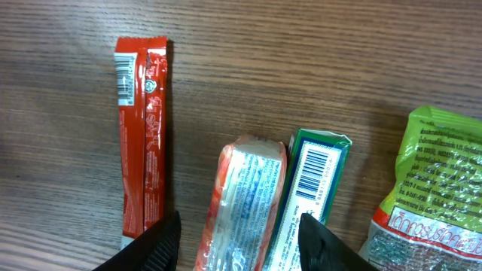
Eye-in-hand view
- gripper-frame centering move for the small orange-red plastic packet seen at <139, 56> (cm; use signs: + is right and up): -6.0, 5.3
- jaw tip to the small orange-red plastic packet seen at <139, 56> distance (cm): 11.5
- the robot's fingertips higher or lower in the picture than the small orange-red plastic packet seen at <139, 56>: lower
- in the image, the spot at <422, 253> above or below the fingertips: below
